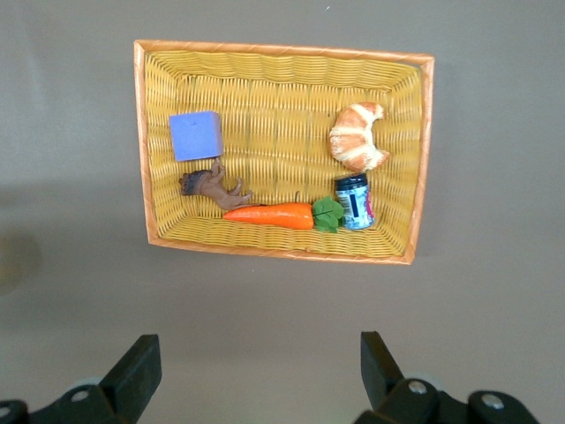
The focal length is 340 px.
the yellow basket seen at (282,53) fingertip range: 0.385 m
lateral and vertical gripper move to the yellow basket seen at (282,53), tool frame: right 0.012 m, then up 0.233 m
